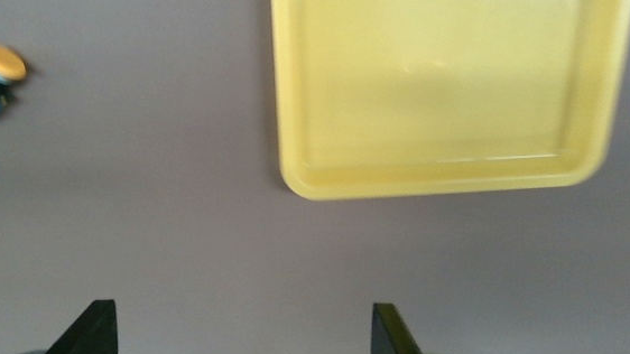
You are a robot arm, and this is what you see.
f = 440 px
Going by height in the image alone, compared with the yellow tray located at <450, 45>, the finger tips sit lower.
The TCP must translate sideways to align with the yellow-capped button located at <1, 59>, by 25 centimeters left.
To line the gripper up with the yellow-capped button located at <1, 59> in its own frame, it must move 12 centimeters up.
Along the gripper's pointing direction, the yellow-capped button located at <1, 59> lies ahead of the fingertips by 27 centimeters.
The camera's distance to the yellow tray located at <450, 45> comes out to 43 centimeters.
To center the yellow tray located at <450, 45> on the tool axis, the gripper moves 19 centimeters right and 14 centimeters up.
